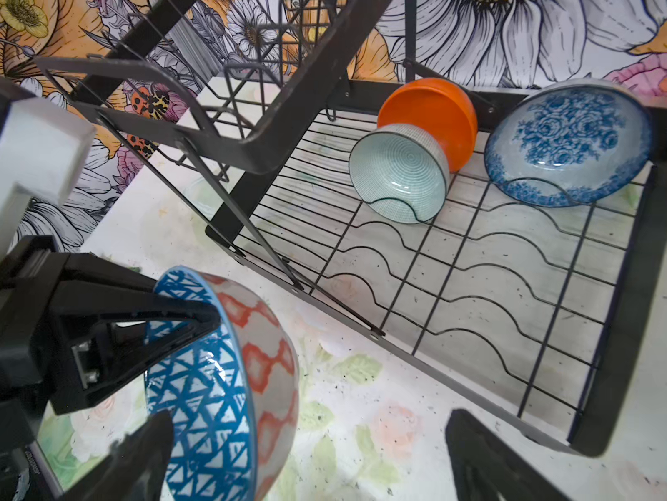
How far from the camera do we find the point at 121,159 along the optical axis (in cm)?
60.4

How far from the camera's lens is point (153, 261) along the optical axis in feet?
1.494

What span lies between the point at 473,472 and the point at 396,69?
0.547m

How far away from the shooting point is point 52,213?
52.1cm

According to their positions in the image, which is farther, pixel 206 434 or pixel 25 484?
pixel 25 484

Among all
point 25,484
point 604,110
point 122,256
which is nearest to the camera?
point 604,110

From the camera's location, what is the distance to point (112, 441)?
0.332 meters

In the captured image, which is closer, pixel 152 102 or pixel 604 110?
pixel 604 110

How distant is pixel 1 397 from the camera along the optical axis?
0.094 meters

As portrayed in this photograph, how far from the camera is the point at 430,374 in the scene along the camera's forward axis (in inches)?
10.20

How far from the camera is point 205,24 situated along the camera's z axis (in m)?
0.617

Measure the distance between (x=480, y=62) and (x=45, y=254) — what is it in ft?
1.757

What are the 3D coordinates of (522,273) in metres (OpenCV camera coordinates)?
(0.183, 0.022, 0.290)

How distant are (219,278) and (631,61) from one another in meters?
0.509

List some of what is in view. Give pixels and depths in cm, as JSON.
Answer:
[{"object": "blue-and-white floral bowl", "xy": [567, 143], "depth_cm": 31.2}, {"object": "pale teal bowl", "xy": [399, 173], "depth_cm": 34.8}, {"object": "orange bowl", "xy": [437, 109], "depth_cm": 31.3}]

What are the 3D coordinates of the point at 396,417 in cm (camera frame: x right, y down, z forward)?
(6.1, 15.4, 27.3)

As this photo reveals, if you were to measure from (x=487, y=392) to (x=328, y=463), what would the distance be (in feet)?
0.539

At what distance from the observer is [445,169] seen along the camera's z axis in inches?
11.12
